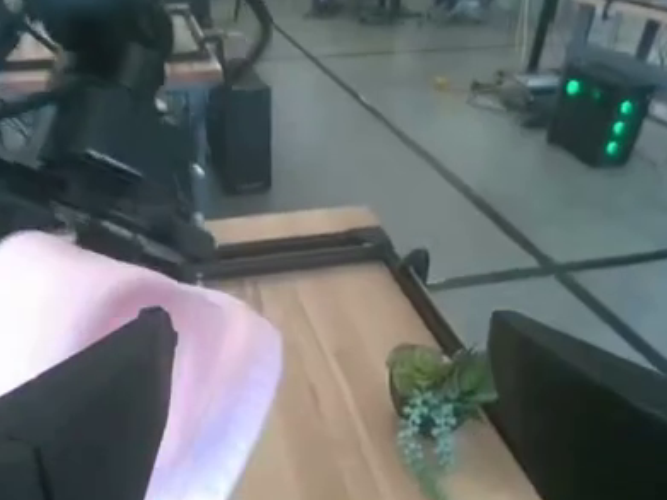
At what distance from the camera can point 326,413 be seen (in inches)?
26.12

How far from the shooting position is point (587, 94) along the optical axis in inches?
132.15

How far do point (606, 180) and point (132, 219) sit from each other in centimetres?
339.8

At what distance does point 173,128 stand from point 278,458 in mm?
434

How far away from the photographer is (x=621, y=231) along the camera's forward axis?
2786mm

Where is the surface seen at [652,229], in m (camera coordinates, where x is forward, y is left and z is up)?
(2.818, -1.513, 0.098)

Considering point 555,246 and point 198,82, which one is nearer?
point 198,82

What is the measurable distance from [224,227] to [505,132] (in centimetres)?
319.1

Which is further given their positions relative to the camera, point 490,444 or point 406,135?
point 406,135

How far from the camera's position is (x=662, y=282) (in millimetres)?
2435

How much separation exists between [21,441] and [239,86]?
2779 millimetres

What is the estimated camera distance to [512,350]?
0.318ft

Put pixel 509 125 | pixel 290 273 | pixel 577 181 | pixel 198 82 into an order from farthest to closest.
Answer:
1. pixel 509 125
2. pixel 577 181
3. pixel 198 82
4. pixel 290 273

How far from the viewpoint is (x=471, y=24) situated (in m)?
5.636

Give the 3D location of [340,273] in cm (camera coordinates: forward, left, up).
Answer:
(91.3, -0.8, -3.9)

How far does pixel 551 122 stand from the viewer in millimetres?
3645

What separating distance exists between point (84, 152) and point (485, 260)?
7.728 feet

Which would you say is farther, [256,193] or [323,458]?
[256,193]

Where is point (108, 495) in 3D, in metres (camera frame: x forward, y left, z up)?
(0.079, 0.034, -0.037)

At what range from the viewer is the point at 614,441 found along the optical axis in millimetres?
74

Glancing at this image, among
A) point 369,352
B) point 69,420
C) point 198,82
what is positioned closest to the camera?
point 69,420

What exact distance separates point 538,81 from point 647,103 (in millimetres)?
978

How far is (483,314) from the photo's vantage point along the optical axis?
216.9 centimetres
